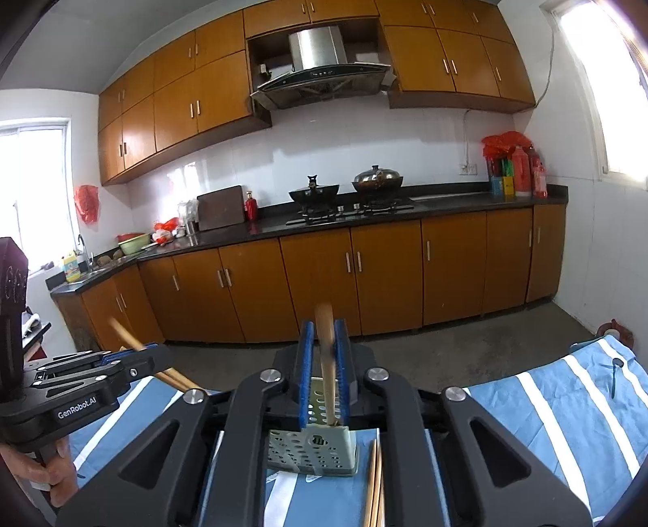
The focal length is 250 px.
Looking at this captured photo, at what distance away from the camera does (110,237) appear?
1678mm

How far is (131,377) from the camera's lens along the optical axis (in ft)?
0.347

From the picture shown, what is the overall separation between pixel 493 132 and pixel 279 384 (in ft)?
7.422

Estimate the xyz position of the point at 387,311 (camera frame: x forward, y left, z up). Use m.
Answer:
(1.420, -0.368, -0.279)

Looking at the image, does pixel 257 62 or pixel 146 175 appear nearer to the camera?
pixel 257 62

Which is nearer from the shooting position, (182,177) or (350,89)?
(350,89)

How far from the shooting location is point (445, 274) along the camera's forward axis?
1.312 m

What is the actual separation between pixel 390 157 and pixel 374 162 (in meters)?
0.122

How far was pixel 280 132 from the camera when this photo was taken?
5.490 feet

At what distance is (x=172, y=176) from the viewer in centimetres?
184.6

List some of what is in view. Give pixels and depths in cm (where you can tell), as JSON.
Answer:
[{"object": "loose chopstick", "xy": [325, 357], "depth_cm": 11.6}, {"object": "green holder", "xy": [312, 447], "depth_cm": 21.8}, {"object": "range hood", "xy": [320, 65]}]

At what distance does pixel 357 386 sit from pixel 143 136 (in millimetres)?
2160

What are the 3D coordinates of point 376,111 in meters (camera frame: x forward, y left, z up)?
(1.566, -0.380, 1.111)

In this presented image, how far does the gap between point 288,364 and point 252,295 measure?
1437 millimetres

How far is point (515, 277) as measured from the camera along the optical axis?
1266 mm

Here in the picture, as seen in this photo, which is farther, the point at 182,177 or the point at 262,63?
the point at 182,177

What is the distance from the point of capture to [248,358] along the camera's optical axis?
1497 mm

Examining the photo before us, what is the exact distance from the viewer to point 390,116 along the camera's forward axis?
1.566 meters
